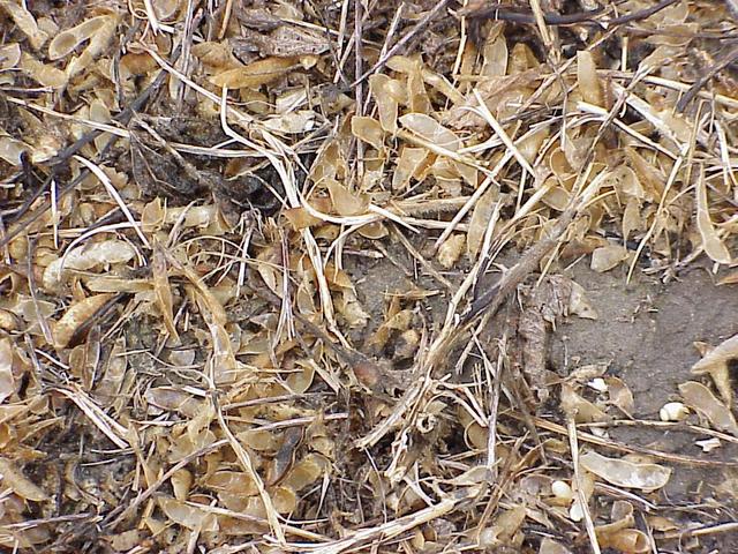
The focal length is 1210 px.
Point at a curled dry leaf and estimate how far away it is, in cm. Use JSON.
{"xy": [708, 226], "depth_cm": 45.8}
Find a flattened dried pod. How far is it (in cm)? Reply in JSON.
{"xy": [625, 472], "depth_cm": 46.8}
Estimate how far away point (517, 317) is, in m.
0.482
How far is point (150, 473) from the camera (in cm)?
49.6
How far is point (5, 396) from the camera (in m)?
0.500
